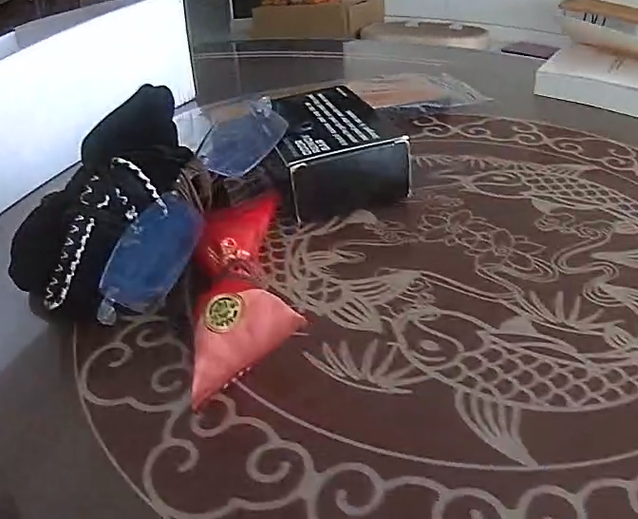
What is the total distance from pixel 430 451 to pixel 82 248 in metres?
0.159

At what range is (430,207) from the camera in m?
0.282

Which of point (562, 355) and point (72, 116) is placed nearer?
point (562, 355)

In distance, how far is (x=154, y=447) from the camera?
0.180 meters

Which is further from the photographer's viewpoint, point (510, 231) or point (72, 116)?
point (72, 116)

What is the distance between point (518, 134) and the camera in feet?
1.170

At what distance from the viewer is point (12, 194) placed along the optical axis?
1.244ft

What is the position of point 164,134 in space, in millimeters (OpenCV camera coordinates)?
(-68, -56, 247)

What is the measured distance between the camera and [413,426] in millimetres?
171

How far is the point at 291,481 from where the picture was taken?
161 mm

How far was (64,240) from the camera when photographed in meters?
0.230

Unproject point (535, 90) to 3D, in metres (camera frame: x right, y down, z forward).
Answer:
(0.159, -0.139, 0.425)

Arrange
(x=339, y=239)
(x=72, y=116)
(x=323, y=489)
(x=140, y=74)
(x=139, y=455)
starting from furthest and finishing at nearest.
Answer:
1. (x=140, y=74)
2. (x=72, y=116)
3. (x=339, y=239)
4. (x=139, y=455)
5. (x=323, y=489)

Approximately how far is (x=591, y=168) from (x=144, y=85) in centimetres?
24.2

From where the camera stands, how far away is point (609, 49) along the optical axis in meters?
0.444

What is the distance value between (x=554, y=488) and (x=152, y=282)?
16.8cm

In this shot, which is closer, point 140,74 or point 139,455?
point 139,455

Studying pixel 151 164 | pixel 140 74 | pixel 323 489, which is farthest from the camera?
pixel 140 74

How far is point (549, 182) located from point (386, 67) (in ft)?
0.864

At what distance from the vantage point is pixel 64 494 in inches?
6.64

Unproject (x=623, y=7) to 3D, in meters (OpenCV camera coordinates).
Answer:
(1.206, -1.192, 2.155)

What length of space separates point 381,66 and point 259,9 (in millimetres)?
2845

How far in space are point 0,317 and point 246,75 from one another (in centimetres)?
35.4
